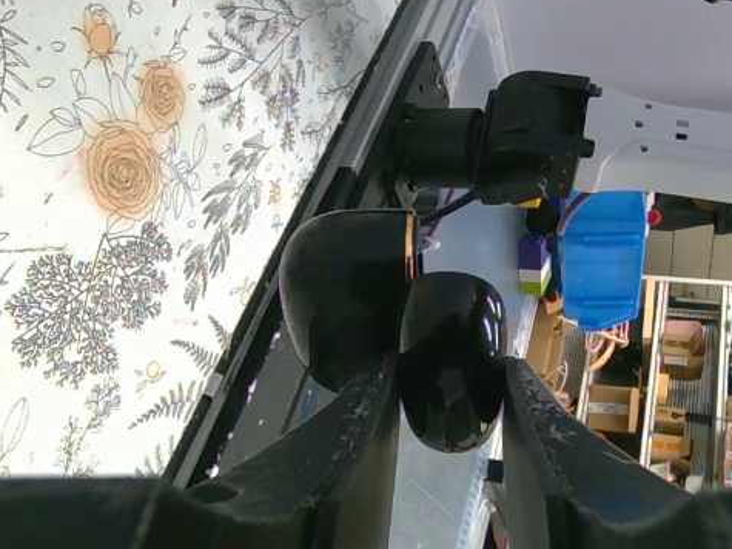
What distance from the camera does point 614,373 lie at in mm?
3981

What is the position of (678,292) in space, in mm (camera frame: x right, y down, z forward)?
(2028, 114, 4063)

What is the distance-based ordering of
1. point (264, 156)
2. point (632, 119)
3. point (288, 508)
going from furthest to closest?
point (632, 119)
point (264, 156)
point (288, 508)

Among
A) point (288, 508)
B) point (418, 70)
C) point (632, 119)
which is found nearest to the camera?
point (288, 508)

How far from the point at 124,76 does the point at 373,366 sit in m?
0.216

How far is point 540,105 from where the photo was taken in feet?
1.487

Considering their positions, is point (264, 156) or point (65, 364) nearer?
point (65, 364)

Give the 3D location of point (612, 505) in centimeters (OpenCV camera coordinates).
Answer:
(2.6, 2.4, 6.6)

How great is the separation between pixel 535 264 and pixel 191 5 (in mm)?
673

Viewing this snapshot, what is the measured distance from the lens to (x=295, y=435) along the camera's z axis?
98mm

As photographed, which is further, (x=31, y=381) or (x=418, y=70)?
(x=418, y=70)

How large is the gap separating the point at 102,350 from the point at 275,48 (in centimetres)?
19.5

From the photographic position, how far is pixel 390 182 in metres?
0.510

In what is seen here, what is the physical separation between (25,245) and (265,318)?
0.156m

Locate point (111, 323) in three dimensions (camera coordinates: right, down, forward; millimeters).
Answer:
(-107, 21, 300)

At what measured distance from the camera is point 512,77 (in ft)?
1.538

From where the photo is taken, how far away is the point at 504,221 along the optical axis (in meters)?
0.834

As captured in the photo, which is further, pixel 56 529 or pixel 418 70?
pixel 418 70

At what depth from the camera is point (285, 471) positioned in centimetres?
8.3

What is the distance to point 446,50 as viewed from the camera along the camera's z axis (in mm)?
619

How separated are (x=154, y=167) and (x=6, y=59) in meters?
0.076

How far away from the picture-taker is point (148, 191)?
313 mm

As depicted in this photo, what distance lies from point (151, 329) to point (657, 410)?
402.8 centimetres
